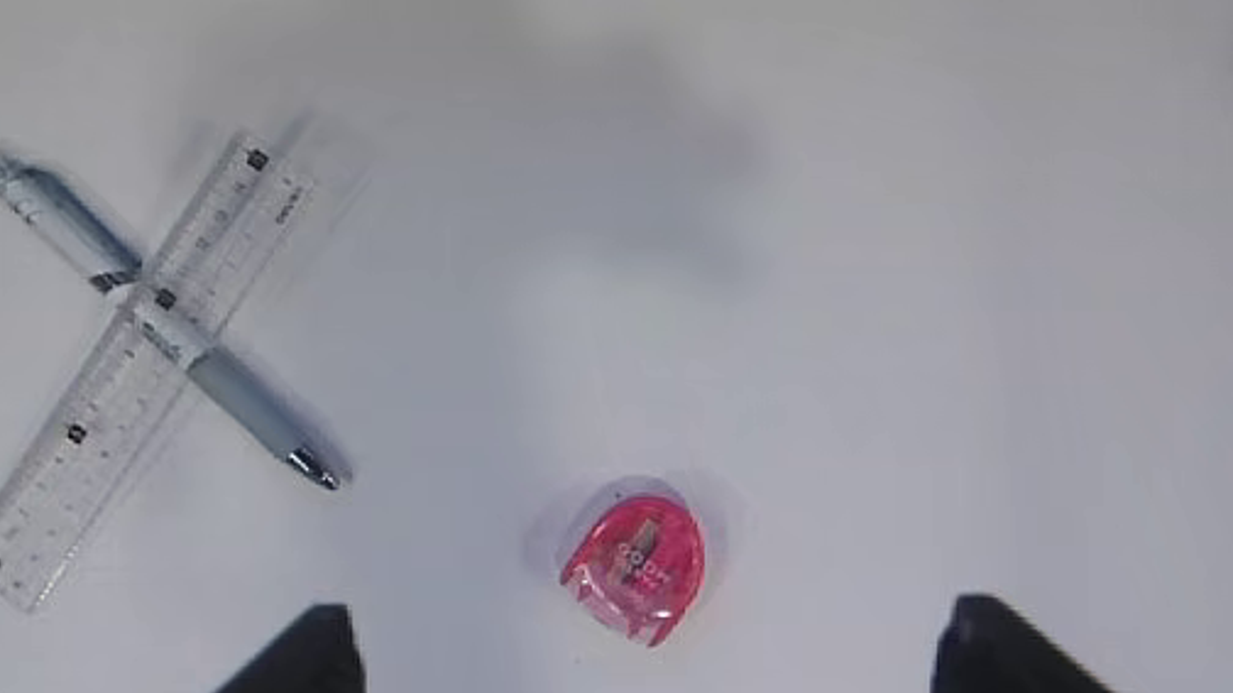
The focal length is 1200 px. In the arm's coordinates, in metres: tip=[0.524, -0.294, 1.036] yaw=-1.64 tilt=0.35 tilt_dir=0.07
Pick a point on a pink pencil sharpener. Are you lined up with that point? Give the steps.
Pink pencil sharpener: at (634, 561)
Spot straight below the gripper: (665, 401)
Offset right in the picture ≈ -0.008 m
Offset up in the picture ≈ -0.045 m
Picture right, in the arm's axes = (cos(yaw), sin(yaw)) = (cos(-1.64), sin(-1.64)) = (-0.069, -0.998)
Picture up, in the arm's axes = (-sin(yaw), cos(yaw)) = (0.998, -0.069)
Move = offset right · picture right + offset up · picture up = -0.008 · (-0.069, -0.998) + (-0.045) · (0.998, -0.069) = (-0.044, 0.011) m
Target = tip + move = (0.524, -0.294) + (-0.044, 0.011) = (0.480, -0.283) m
Length of the move = √((-0.044)² + 0.011²) = 0.045 m
Lined up (within 0.02 m)? 0.045 ≥ 0.02, so no
